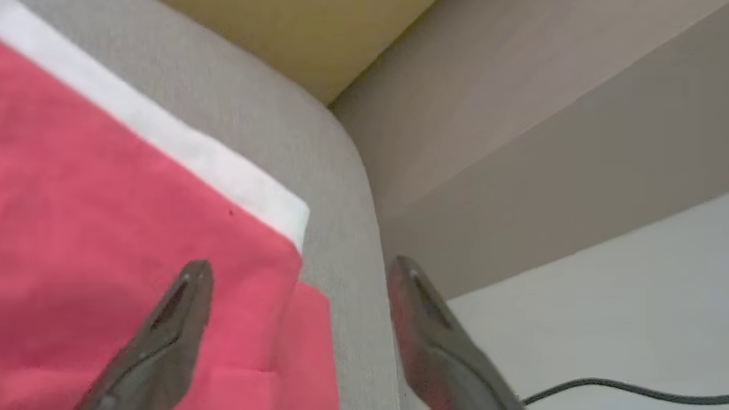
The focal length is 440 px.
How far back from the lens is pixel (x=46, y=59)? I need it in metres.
0.20 metres
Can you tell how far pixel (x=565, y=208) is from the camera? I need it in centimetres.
43 centimetres
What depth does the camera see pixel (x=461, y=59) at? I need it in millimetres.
419 millimetres
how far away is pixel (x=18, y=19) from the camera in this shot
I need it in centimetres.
20 centimetres
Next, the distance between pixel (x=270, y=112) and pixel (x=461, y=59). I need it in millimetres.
190 millimetres
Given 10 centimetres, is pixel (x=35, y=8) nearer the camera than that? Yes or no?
no
